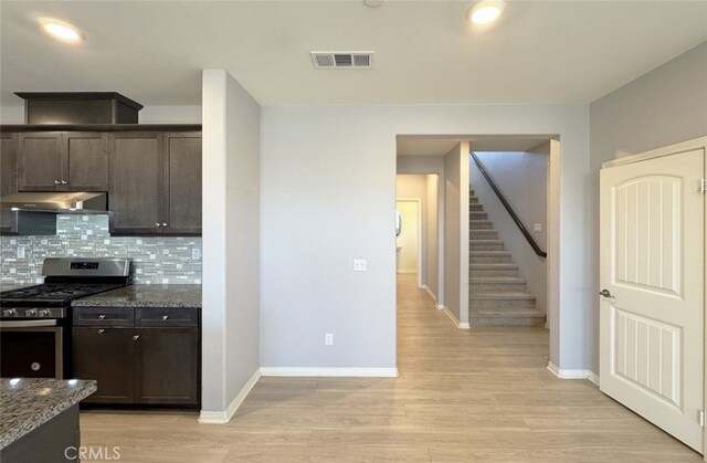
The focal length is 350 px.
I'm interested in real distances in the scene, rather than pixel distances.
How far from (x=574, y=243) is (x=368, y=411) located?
2.46 metres

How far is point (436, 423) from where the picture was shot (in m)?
2.55

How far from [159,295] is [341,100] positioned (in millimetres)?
2299

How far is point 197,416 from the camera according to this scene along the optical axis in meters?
2.65

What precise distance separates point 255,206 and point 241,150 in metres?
0.56

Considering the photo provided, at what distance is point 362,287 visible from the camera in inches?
133

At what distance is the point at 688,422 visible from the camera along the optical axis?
89.9 inches

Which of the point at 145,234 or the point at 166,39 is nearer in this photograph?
the point at 166,39

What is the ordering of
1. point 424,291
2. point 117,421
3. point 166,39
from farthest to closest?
point 424,291 > point 117,421 > point 166,39

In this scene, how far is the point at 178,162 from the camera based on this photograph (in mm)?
2932

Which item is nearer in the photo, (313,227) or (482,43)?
(482,43)

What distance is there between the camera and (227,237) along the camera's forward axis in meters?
2.60

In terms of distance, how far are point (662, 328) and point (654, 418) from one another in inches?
26.4

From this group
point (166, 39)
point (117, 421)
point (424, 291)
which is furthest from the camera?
point (424, 291)

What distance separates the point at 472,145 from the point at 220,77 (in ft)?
13.4

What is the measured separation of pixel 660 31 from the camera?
2090 mm

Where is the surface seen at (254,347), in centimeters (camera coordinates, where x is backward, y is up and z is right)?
(-324, -108, -92)

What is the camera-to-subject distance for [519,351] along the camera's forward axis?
4.07 m

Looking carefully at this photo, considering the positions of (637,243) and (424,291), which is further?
(424,291)

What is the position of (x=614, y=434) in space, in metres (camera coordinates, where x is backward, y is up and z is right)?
(-2.44, -1.42, 1.83)

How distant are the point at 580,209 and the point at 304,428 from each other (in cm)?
312

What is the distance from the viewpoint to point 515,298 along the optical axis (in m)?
5.43

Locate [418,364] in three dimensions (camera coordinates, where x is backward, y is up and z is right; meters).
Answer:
(-3.71, -1.41, 0.69)
